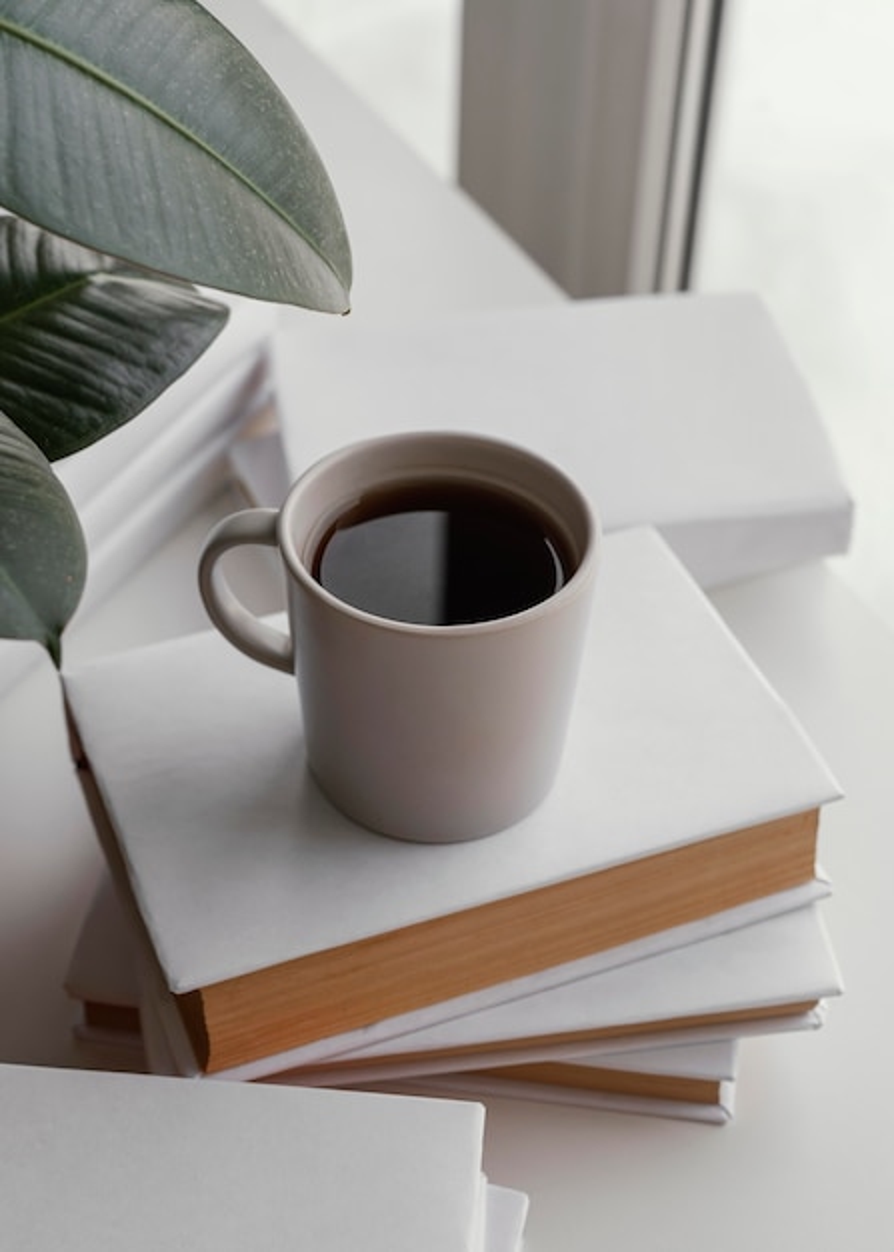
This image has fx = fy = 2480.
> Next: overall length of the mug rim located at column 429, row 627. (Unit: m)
0.085 m.
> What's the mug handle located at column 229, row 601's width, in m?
0.025 m.
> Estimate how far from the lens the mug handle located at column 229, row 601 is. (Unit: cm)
68.9 cm.
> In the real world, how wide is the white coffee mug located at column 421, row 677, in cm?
8.3 cm.
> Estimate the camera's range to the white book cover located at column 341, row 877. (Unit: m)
0.677 m.
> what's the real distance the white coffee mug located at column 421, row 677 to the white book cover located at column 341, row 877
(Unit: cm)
7.1 cm.
